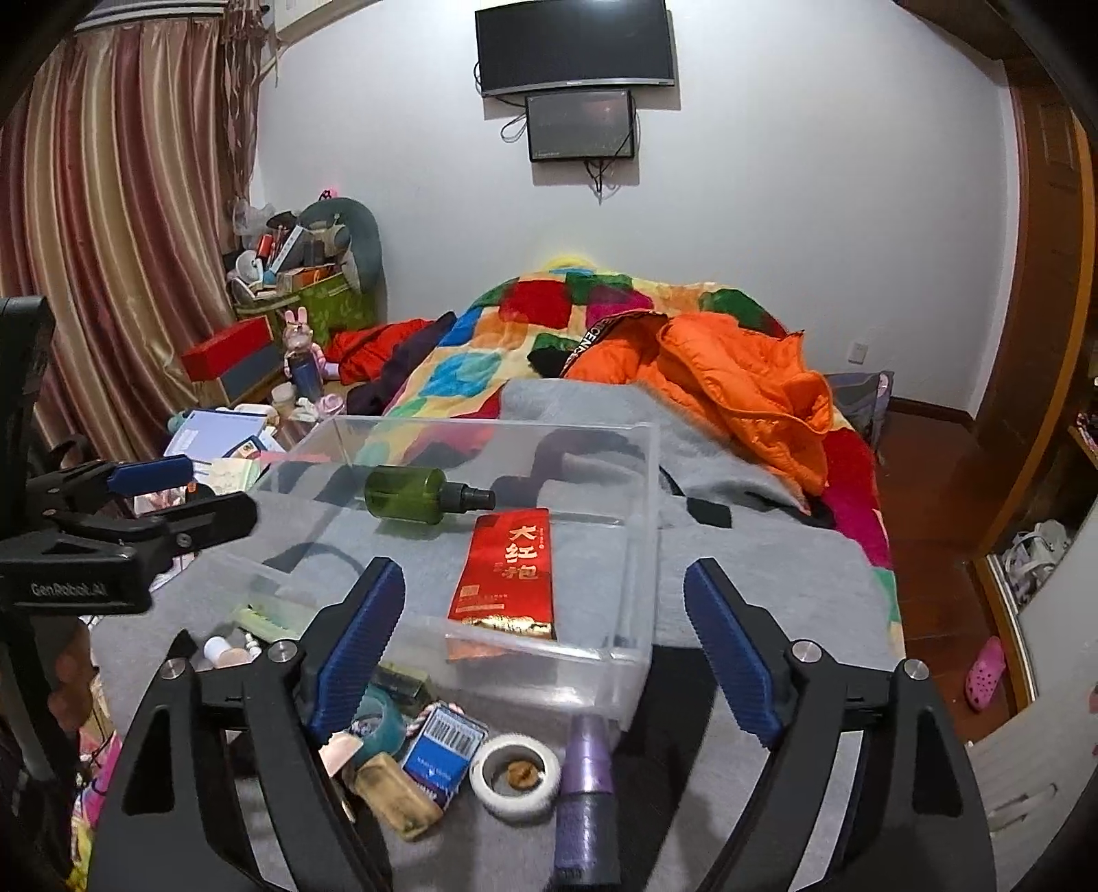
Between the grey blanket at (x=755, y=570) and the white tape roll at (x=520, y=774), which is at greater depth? The grey blanket is more distant.
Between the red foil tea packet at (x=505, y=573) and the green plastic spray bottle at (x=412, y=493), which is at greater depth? The green plastic spray bottle is more distant.
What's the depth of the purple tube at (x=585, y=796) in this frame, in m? Depth: 0.131 m.
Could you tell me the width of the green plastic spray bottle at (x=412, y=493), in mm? Maybe 41 mm.
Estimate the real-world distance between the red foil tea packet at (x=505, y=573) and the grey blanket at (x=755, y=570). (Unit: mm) About 158 mm, straight-line.
